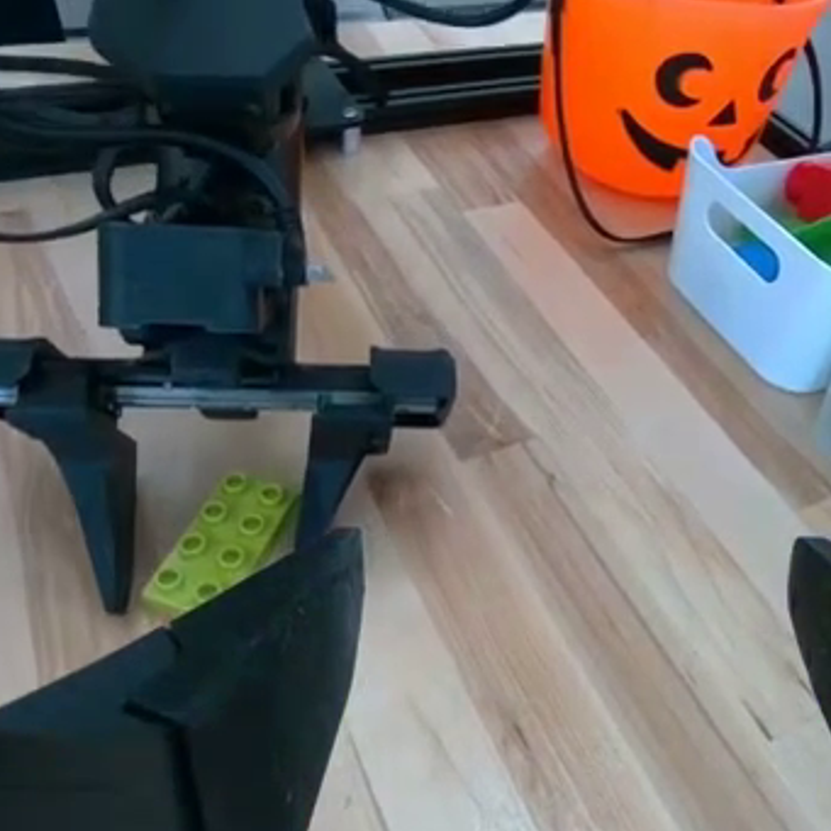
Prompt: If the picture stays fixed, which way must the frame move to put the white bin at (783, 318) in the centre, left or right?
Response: right

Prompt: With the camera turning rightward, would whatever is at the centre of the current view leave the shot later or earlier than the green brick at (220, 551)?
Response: later

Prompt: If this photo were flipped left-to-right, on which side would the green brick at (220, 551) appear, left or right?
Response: right

